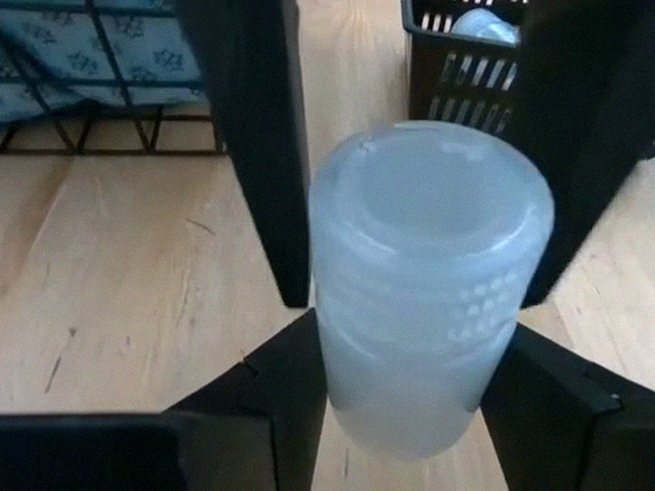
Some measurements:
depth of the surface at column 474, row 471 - 11.9 cm
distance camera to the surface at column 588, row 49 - 6.3 cm
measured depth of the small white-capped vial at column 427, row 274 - 5.4 cm
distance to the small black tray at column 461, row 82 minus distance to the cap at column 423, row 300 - 13.5 cm
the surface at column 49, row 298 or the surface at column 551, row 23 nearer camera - the surface at column 551, row 23
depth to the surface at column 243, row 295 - 15.2 cm
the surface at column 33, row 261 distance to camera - 15.4 cm
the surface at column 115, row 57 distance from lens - 14.5 cm
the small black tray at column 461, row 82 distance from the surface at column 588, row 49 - 13.6 cm
